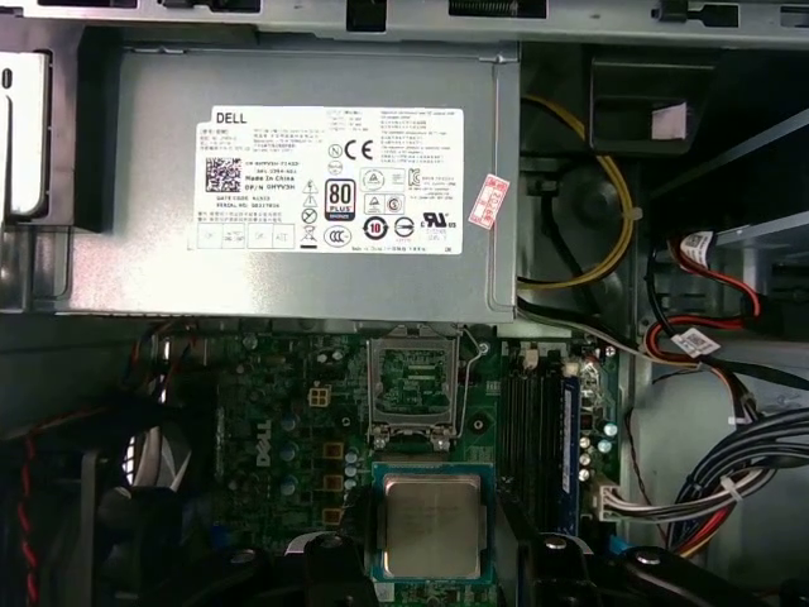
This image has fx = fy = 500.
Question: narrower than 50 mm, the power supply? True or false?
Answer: false

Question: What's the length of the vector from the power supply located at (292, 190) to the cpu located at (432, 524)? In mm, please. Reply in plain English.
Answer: Around 109 mm.

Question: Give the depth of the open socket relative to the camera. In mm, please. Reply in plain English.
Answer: 285 mm.

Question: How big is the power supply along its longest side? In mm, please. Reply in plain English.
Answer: About 115 mm, I think.

